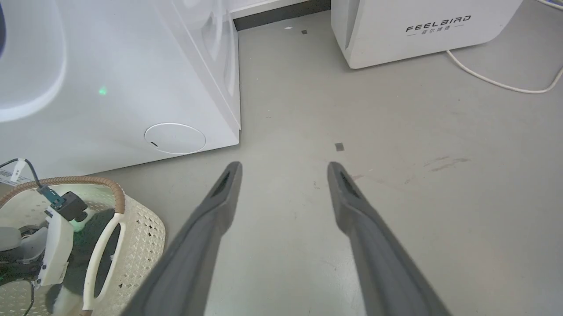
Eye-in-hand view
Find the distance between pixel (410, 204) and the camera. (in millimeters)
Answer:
392 millimeters
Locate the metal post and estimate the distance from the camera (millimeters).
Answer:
Not found
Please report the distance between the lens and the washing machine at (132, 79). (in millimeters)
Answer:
304 millimeters
